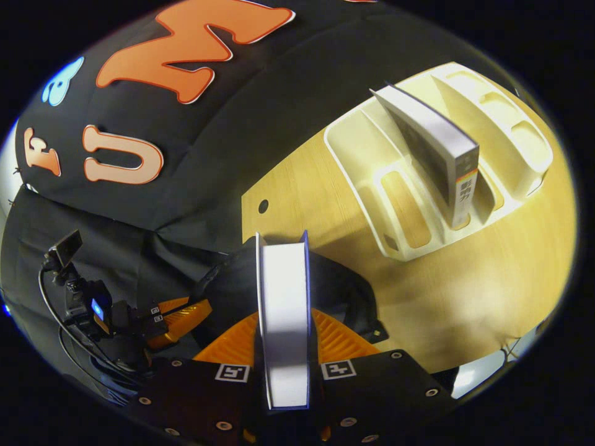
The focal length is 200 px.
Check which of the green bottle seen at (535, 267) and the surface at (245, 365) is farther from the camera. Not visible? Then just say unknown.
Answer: unknown
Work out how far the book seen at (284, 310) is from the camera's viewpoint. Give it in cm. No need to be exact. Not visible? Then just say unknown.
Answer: approx. 12 cm
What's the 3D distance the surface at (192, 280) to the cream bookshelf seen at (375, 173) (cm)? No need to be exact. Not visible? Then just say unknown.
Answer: approx. 118 cm
